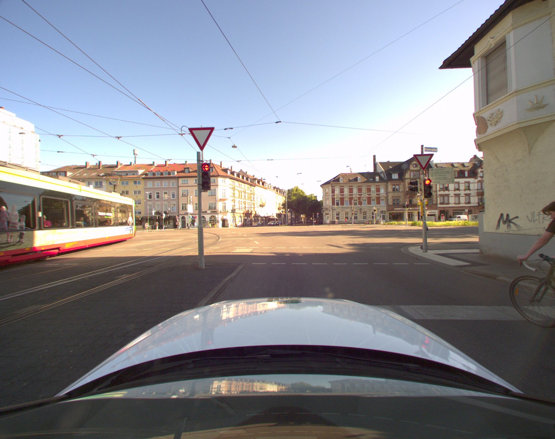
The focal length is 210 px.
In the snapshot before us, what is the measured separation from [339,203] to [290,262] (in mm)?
53187

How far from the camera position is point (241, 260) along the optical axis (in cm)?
754

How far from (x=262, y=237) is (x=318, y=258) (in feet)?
28.9

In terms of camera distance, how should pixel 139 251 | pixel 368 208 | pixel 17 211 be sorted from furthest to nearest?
pixel 368 208 → pixel 139 251 → pixel 17 211

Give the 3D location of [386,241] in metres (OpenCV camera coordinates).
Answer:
(6.71, 1.44, 13.25)

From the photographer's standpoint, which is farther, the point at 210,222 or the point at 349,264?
the point at 210,222

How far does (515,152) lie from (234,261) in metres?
9.64

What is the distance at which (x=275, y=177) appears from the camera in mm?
20028

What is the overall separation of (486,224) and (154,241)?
1845 centimetres

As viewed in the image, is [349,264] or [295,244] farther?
[295,244]

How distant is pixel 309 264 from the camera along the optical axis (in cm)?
697

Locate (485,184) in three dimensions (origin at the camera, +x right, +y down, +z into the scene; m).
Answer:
(7.36, -1.22, 7.50)

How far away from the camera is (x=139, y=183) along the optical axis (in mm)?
62374

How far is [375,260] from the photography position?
24.3ft

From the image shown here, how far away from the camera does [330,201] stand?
57659 mm

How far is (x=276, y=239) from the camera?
14981 millimetres

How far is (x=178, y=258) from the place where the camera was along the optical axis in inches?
310

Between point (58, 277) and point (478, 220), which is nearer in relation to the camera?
point (58, 277)

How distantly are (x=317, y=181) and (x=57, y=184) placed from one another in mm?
19527

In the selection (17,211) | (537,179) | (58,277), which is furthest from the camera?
(17,211)

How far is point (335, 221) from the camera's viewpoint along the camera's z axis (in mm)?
52900

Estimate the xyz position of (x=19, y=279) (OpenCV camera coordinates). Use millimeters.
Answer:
(-6843, 1565, 5419)

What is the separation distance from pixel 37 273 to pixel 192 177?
56.8 m
